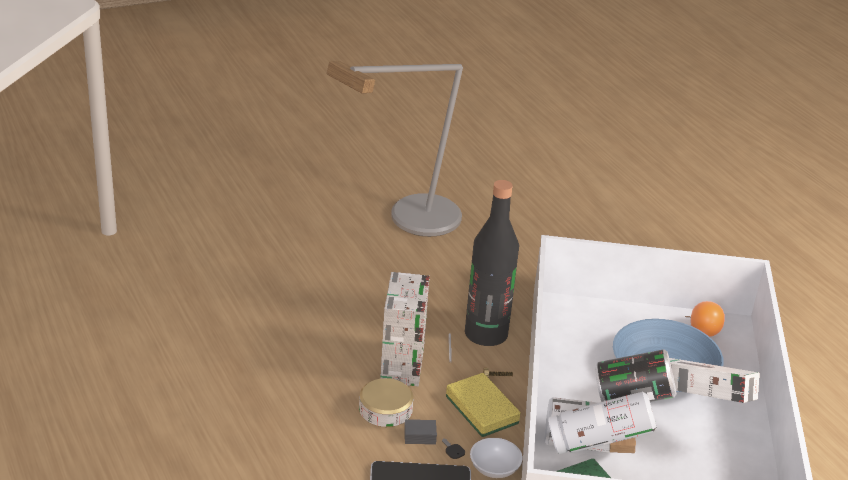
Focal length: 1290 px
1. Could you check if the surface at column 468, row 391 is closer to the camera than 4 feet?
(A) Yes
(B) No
(B) No
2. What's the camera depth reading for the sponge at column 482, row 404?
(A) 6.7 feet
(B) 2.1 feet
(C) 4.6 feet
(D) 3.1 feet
(A) 6.7 feet
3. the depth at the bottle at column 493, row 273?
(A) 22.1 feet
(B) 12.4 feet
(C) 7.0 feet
(C) 7.0 feet
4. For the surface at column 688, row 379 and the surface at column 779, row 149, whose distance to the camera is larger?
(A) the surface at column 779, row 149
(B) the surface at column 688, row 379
(A) the surface at column 779, row 149
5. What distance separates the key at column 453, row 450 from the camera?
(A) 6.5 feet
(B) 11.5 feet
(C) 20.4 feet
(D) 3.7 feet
(A) 6.5 feet
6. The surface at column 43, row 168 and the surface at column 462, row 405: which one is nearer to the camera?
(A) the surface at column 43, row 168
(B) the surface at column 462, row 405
(B) the surface at column 462, row 405
